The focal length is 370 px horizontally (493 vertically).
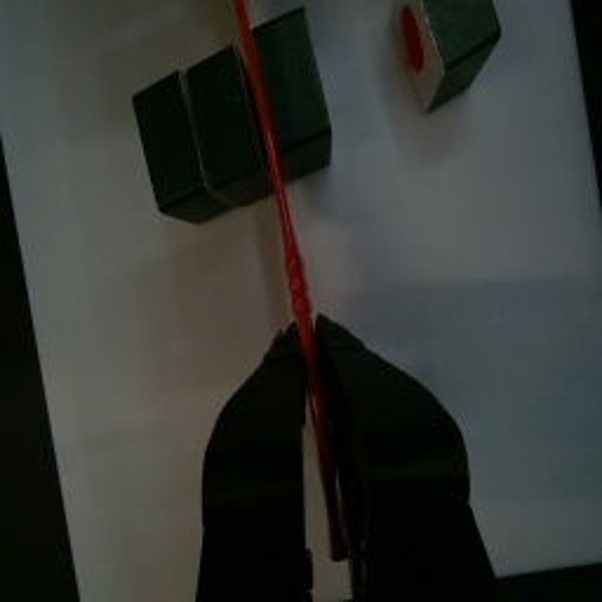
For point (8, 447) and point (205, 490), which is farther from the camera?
point (8, 447)

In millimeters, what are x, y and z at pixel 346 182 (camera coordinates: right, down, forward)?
(20, -42, 173)

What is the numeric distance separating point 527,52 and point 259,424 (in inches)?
6.70

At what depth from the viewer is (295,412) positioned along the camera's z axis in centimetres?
8.4

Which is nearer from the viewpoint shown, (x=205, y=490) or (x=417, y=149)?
(x=205, y=490)

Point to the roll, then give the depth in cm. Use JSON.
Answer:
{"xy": [203, 137], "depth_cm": 13.5}

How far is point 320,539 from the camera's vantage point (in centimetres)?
18.0

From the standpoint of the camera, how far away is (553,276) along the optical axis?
6.45 inches

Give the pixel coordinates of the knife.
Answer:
(273,179)

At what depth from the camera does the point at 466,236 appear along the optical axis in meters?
0.168

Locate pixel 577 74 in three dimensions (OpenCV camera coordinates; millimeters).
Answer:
(120, -74, 159)

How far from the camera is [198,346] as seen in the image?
0.185 m

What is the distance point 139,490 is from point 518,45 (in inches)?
9.59

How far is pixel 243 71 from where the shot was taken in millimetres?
135

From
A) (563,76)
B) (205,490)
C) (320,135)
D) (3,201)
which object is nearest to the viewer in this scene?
(205,490)

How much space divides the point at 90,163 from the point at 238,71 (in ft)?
0.337

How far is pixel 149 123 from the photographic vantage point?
0.137 m

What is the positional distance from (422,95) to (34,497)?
252 millimetres

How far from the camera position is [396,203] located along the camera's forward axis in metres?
0.171
